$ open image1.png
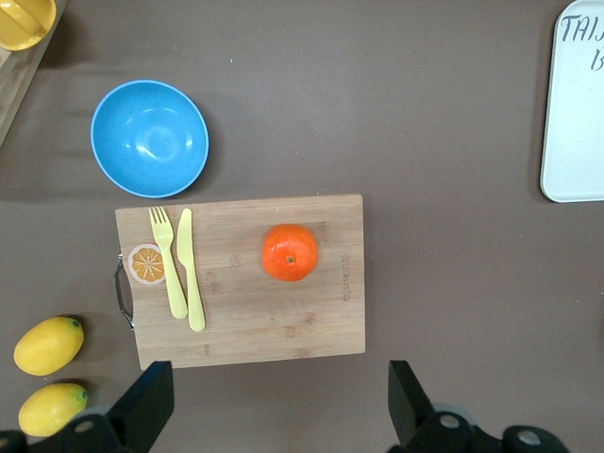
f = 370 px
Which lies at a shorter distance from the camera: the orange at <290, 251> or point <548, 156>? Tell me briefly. That's the orange at <290, 251>.
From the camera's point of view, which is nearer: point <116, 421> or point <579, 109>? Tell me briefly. Closer: point <116, 421>
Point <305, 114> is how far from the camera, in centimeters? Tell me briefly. It's 48.2 cm away.
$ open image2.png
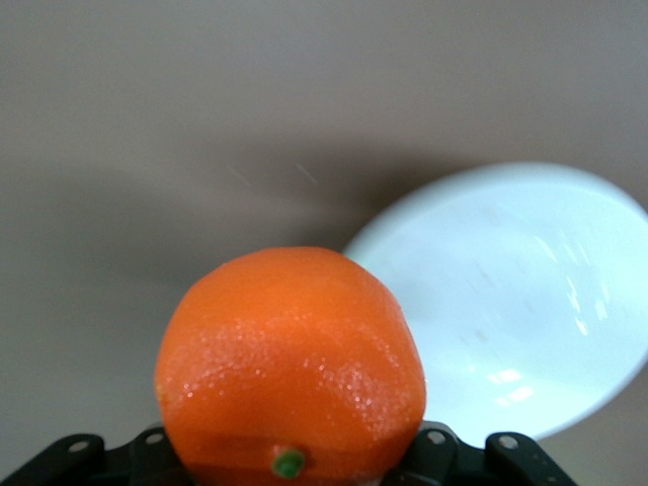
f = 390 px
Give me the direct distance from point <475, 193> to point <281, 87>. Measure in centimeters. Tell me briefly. Around 12.3 cm.
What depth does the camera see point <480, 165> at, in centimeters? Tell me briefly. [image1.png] Approximately 51.3 cm.
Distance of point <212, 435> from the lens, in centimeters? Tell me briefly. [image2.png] I'd estimate 9.3 cm.
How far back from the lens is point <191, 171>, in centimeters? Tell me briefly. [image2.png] Approximately 23.7 cm.
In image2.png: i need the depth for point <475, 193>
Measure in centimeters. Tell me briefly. Looks like 21.8 cm.
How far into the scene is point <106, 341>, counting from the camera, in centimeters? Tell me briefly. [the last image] Roughly 29.3 cm from the viewpoint.
